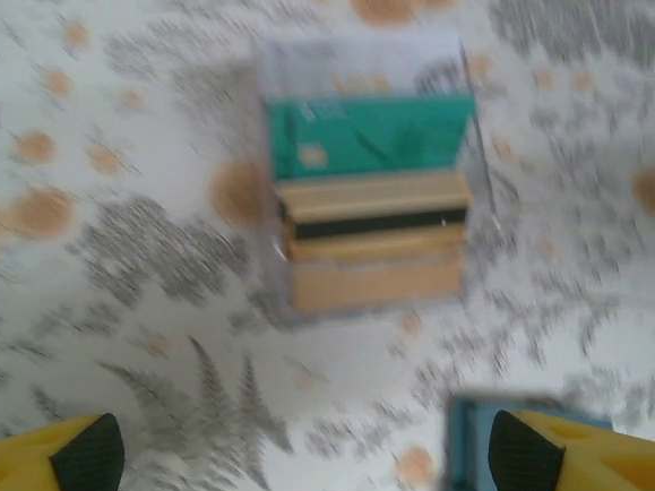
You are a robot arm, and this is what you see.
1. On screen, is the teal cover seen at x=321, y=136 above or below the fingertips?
In the picture, the teal cover seen at x=321, y=136 is above the fingertips.
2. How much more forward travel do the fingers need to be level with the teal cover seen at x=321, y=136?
Something like 133 millimetres.
